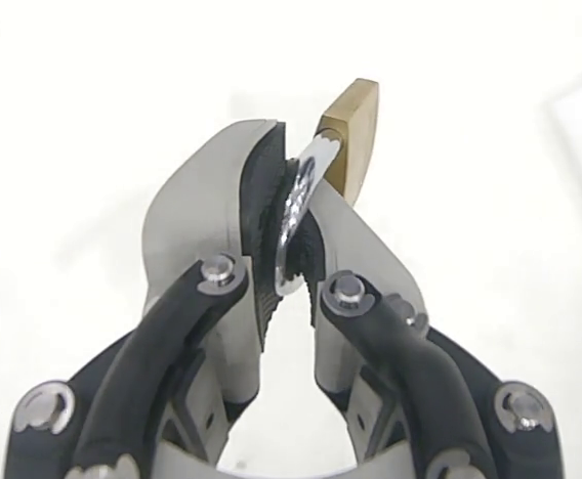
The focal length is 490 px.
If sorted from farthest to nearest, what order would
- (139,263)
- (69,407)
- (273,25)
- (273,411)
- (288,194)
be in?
(273,411)
(139,263)
(273,25)
(288,194)
(69,407)

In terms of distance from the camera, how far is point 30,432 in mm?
74

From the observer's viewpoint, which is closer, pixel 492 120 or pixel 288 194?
pixel 288 194

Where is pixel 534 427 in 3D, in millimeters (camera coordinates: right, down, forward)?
(35, 27, 74)

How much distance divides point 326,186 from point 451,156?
0.402ft

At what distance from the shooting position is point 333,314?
0.081 m

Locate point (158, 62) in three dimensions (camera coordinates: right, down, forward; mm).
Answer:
(-56, -75, 200)

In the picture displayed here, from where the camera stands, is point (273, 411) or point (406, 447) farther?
point (273, 411)

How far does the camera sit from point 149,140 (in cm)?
20.9

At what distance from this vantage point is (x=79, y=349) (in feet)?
0.777

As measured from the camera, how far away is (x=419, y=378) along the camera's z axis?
74mm

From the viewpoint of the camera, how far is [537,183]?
214mm

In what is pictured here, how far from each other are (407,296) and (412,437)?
0.078ft

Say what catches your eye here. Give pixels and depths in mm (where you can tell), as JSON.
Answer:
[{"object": "lock", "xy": [357, 132]}, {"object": "silver shackle", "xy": [289, 217], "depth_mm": 103}]

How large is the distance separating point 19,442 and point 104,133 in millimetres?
160

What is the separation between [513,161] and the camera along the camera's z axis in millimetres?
211

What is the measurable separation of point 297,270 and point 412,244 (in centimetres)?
12.7

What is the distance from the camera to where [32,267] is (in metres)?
0.225
